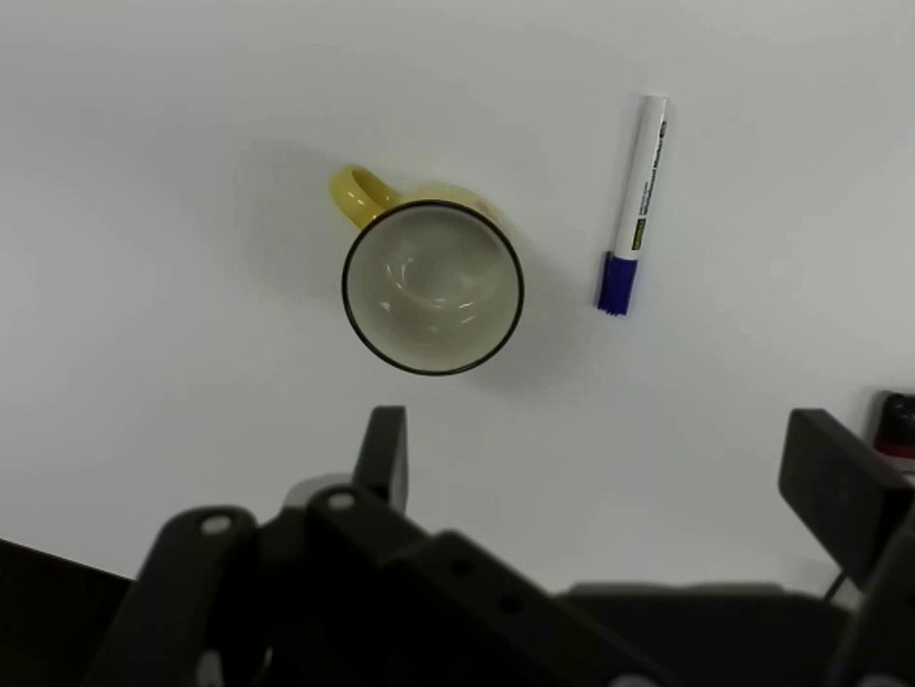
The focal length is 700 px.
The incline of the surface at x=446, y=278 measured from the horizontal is 2°.
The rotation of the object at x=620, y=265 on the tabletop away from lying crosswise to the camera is 83°.
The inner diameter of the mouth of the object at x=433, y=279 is 9.0 cm.
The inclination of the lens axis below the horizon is 67°.
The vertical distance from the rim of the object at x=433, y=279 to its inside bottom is 7.9 cm.
